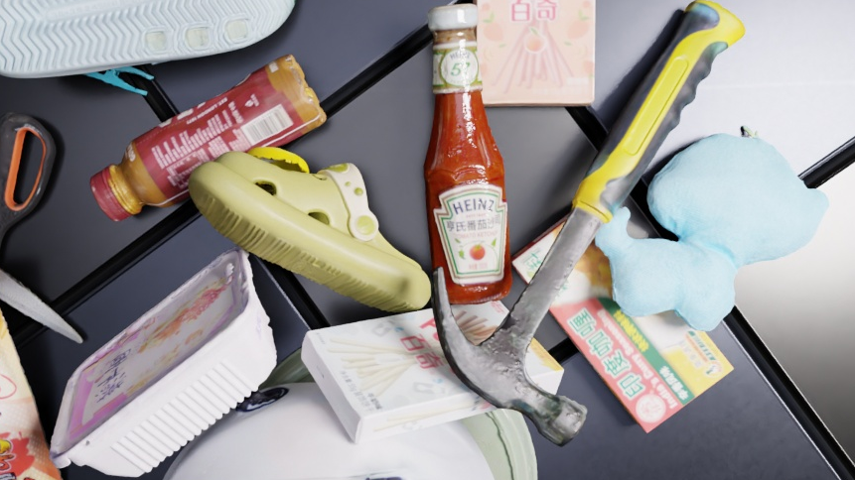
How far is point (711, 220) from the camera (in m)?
0.61
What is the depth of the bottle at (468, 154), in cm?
63.6
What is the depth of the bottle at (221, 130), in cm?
66.7
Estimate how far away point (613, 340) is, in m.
0.64
